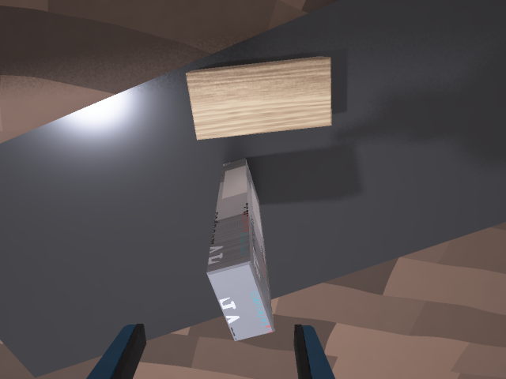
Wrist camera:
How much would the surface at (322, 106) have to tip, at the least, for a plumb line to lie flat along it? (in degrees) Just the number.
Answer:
90
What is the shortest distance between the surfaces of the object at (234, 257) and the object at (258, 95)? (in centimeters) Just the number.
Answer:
2.4
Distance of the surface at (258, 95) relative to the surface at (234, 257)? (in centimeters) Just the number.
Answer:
10.8
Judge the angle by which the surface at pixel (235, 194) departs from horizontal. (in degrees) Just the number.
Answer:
90
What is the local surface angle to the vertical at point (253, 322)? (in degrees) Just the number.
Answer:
90
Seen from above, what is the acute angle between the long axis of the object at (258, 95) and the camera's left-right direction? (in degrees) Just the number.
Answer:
6
